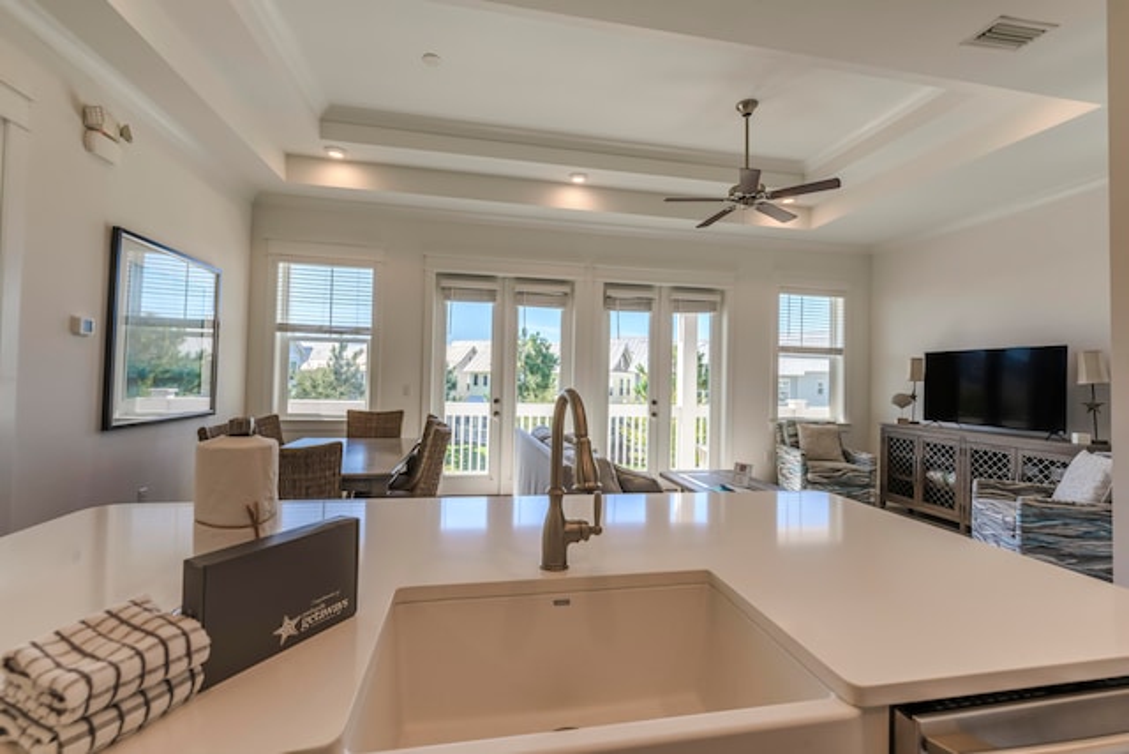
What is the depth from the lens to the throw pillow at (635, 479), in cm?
272.3
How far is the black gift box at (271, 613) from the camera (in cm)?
68.5
